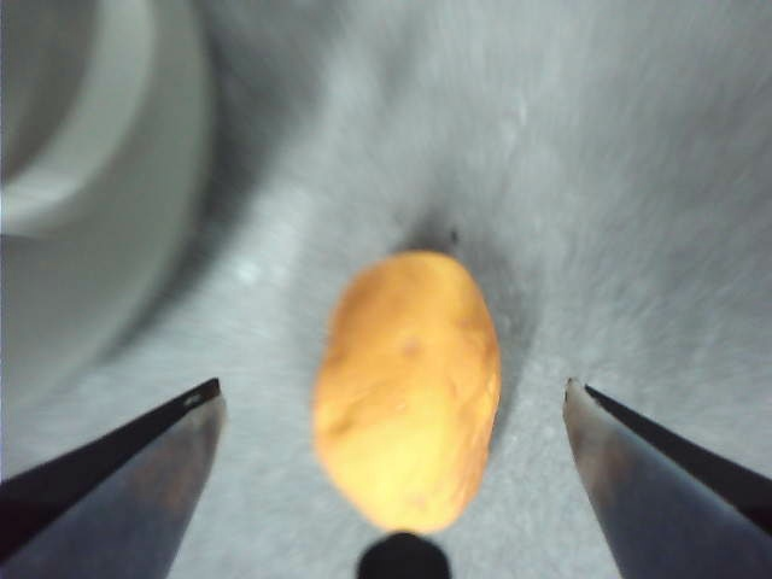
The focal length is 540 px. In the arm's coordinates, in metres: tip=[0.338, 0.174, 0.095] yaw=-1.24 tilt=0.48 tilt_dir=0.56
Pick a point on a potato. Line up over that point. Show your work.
Potato: at (405, 392)
Where the gripper would land: (407, 382)
Error right in the image ≈ -0.001 m
Error up in the image ≈ -0.003 m
Image right, in the arm's axes = (cos(yaw), sin(yaw)) = (cos(-1.24), sin(-1.24)) = (0.325, -0.946)
Image up, in the arm's axes = (-sin(yaw), cos(yaw)) = (0.946, 0.325)
Move = error right * image right + error up * image up = -0.001 * (0.325, -0.946) + (-0.003) * (0.946, 0.325) = (-0.003, 0.000) m
Target = tip + move = (0.338, 0.174) + (-0.003, 0.000) = (0.335, 0.174) m
Distance to move = sqrt((-0.003)^2 + 0.000^2) = 0.003 m
Lined up already (within 0.02 m)? 0.003 < 0.02, so yes
